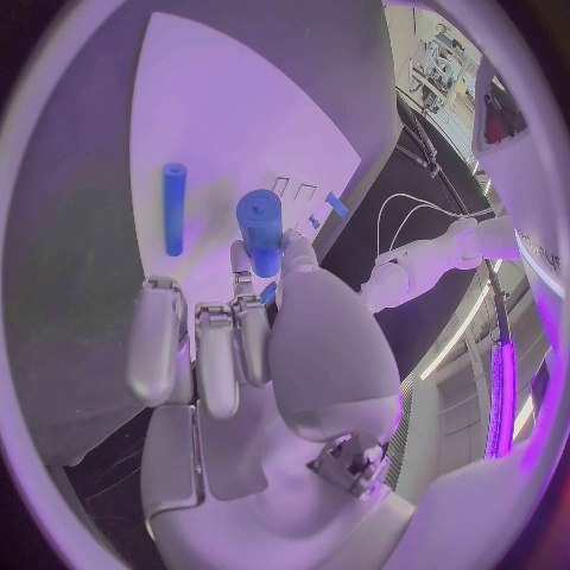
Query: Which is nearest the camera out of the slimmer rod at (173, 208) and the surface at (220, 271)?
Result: slimmer rod at (173, 208)
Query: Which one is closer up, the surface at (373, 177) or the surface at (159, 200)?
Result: surface at (159, 200)
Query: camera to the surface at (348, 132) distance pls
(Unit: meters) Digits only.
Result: 0.184
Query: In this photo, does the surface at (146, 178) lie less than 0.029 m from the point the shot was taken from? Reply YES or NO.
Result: NO.
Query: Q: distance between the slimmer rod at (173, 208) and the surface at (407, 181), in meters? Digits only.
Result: 0.860
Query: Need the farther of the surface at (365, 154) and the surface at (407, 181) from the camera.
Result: surface at (407, 181)
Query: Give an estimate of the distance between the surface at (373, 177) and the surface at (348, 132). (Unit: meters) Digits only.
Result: 0.464
